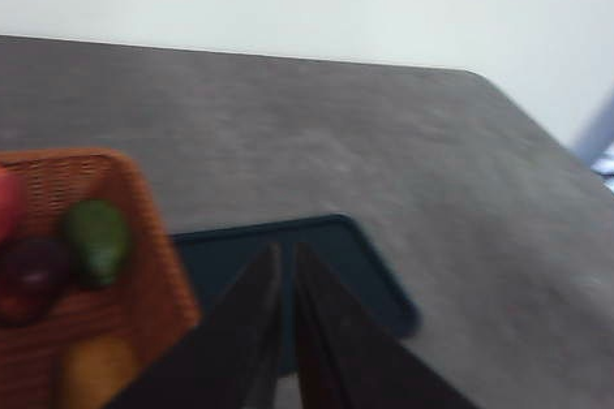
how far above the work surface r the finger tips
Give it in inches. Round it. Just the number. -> 14
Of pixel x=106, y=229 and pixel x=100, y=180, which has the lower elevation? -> pixel x=100, y=180
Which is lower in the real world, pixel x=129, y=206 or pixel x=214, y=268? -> pixel x=214, y=268
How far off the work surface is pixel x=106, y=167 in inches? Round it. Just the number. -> 2
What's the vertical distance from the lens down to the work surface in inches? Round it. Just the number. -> 17
